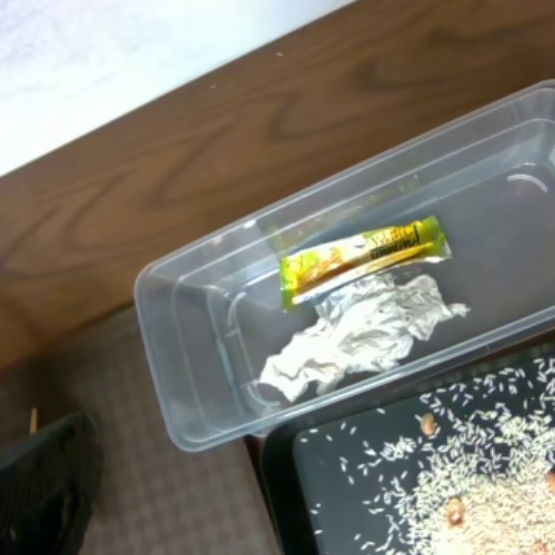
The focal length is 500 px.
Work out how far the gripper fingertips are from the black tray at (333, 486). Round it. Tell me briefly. Close to 32cm.
